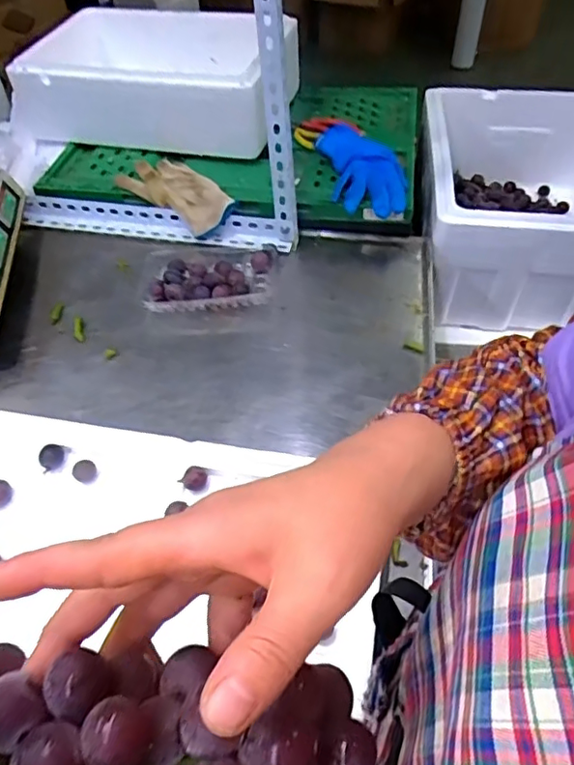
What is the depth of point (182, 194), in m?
0.84
